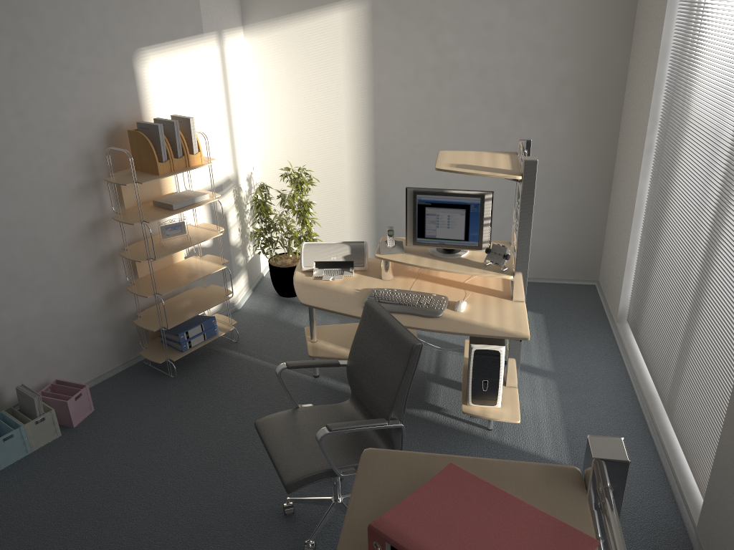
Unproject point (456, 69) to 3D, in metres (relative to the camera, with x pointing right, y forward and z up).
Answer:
(0.71, 4.98, 1.62)

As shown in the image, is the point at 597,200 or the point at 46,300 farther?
the point at 597,200

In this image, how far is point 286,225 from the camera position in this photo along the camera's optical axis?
517 centimetres

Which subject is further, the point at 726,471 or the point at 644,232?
the point at 644,232

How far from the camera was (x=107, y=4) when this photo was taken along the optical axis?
3799mm

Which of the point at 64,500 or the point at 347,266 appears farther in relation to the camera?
the point at 347,266

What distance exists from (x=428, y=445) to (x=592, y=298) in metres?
2.36

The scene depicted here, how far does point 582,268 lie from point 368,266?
2263 mm

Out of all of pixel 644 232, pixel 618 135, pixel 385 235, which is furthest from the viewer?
pixel 385 235

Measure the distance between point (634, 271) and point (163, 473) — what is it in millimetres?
3436

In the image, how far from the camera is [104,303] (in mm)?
4249

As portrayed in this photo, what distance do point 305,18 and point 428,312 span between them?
279 cm

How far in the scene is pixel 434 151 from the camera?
528 centimetres

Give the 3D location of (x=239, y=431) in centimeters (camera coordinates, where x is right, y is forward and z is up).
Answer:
(-76, 382, -94)

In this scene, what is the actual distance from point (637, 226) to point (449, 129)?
1.66 m

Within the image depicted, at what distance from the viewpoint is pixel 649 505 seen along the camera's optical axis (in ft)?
10.5

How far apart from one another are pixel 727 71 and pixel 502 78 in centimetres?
206

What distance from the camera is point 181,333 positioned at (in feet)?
14.3

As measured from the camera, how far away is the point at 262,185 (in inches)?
195

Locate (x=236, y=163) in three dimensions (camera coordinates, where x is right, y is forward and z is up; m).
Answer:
(-1.05, 5.11, 0.90)

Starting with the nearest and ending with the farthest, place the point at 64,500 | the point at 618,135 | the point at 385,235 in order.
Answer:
the point at 64,500
the point at 618,135
the point at 385,235

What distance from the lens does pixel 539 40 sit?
4801mm

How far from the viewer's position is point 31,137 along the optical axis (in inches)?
142
